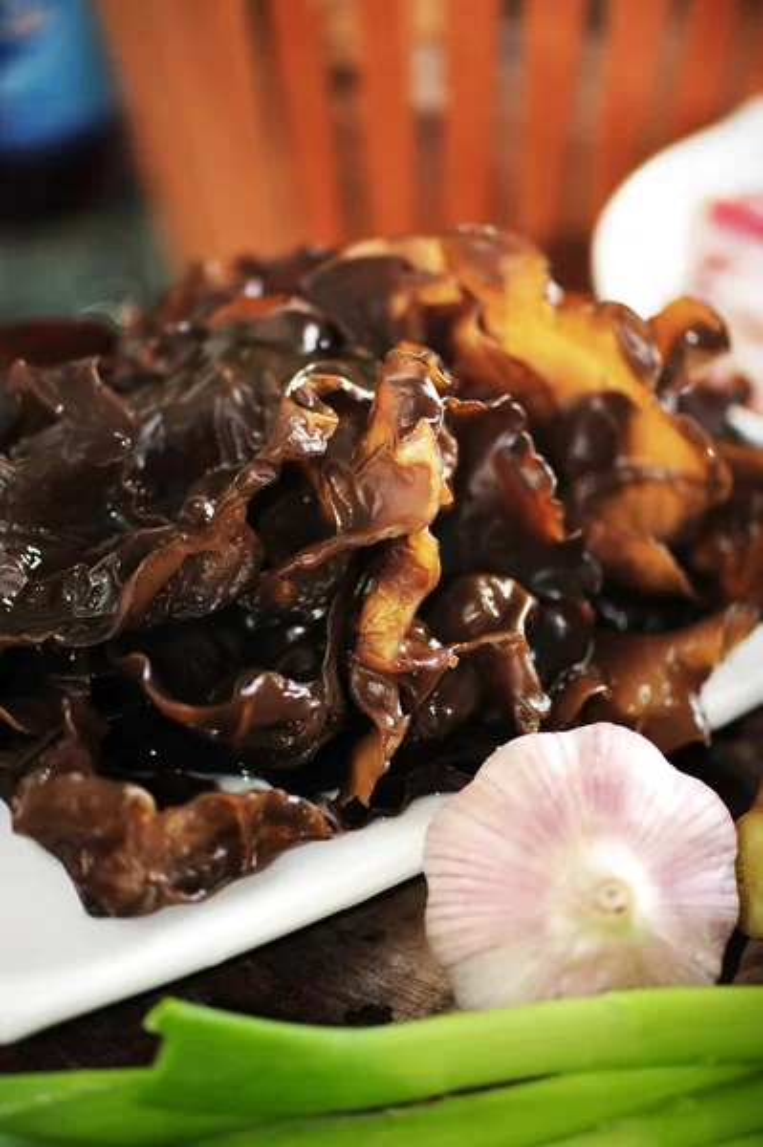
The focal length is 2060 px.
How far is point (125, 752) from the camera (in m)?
0.375
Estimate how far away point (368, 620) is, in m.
0.364
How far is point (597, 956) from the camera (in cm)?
34.5
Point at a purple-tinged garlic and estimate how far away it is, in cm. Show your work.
Location: (578, 870)
Edges: (429, 897), (735, 847)
Span in pixels = √((735 − 429)² + (897 − 847)²) = 310 px
Real span ≈ 5.3 cm
Depth = focal length × real span ÷ span in pixels = 2060 × 5.3 ÷ 310 = 35.2 cm
